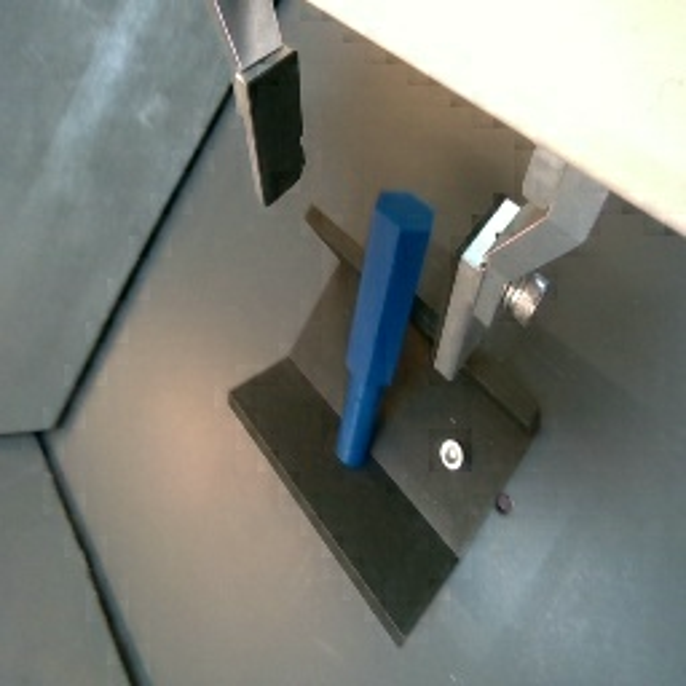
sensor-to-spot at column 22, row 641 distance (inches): 10.0
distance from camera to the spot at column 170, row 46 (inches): 11.5
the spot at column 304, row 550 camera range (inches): 8.8
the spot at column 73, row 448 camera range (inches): 12.5
